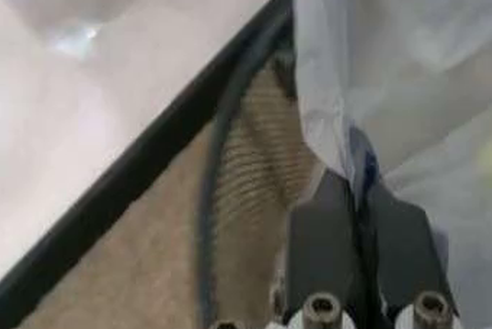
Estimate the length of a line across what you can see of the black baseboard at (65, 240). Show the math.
Actual size ≈ 4.3 cm
Edge pixels: (52, 228), (81, 256)
Apparent size = √((81 − 52)² + (256 − 228)²) = 40 px
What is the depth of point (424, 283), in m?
0.099
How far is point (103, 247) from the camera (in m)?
0.513
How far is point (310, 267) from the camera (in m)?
0.103
